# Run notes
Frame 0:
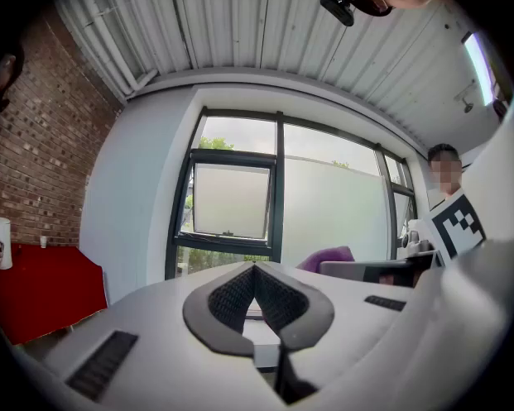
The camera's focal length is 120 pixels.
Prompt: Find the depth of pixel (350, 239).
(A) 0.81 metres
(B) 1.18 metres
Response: B

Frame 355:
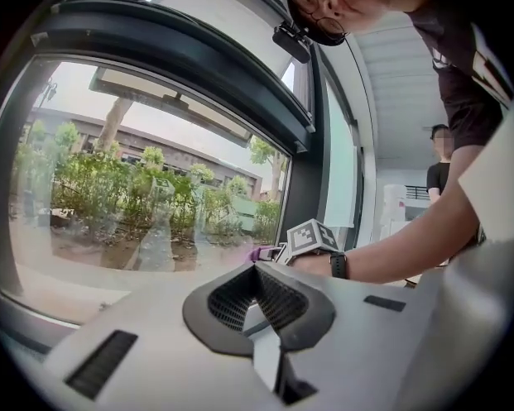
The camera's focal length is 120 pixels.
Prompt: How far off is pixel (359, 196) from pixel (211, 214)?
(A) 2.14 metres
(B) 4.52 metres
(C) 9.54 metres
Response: A

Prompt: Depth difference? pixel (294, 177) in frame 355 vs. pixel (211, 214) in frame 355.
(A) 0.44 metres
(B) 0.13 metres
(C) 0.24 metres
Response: B

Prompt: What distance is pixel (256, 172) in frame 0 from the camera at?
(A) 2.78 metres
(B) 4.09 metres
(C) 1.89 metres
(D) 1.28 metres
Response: D

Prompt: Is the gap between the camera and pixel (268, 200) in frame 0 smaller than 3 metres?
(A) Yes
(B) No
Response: A

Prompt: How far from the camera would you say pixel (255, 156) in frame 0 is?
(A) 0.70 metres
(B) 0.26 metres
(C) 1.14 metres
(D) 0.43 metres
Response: C

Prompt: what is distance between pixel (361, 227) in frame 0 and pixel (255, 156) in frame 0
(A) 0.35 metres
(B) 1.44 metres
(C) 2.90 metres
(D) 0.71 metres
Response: B

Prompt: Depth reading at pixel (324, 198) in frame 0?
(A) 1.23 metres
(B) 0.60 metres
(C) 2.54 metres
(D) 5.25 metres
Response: A

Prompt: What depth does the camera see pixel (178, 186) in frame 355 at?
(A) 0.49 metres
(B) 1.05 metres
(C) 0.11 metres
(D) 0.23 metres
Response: D

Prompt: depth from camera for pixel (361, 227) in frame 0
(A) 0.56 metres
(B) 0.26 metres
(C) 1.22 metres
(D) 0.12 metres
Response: C

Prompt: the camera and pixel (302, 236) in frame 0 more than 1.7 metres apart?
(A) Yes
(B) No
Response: B

